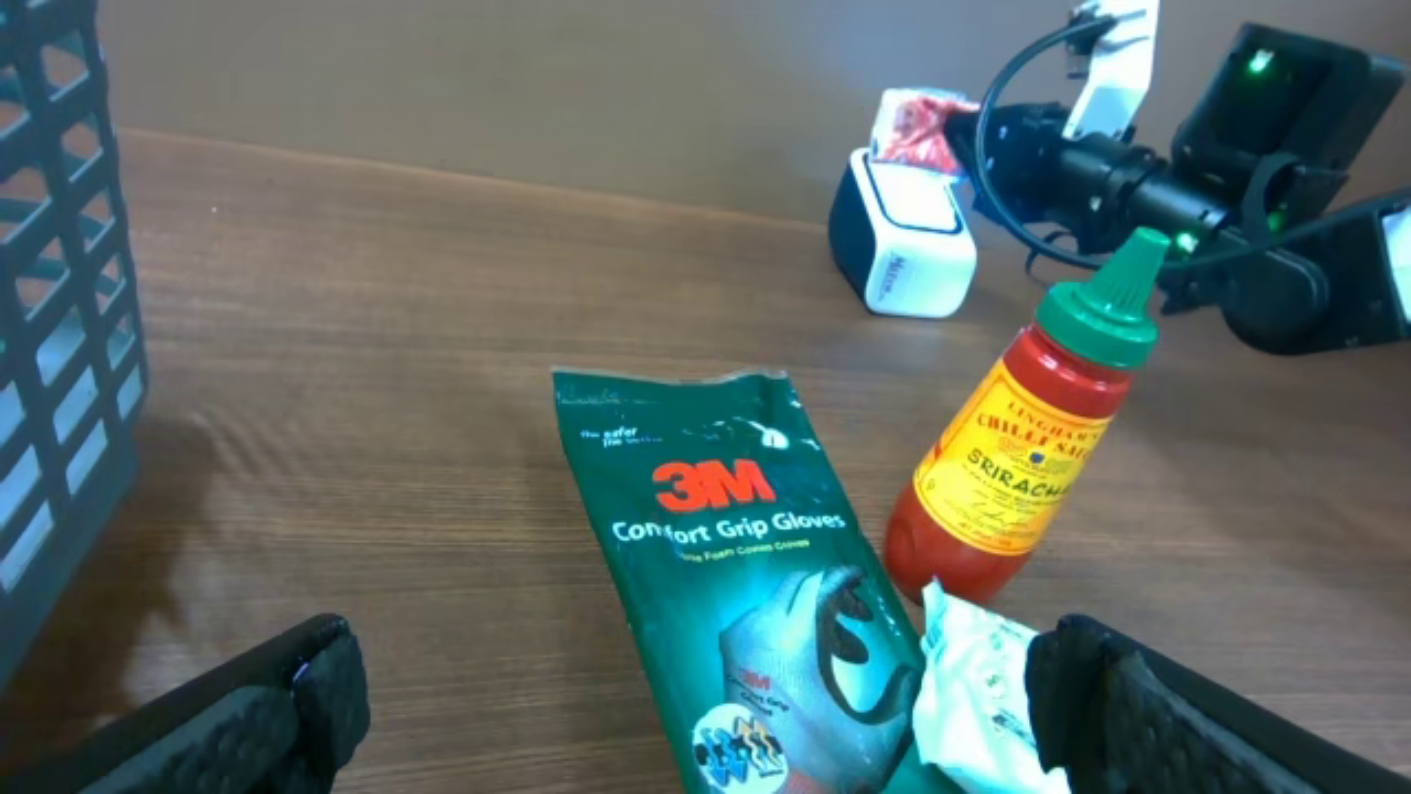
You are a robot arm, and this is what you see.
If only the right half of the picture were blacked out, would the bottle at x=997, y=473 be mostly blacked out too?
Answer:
yes
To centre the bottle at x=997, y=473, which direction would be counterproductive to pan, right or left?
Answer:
left
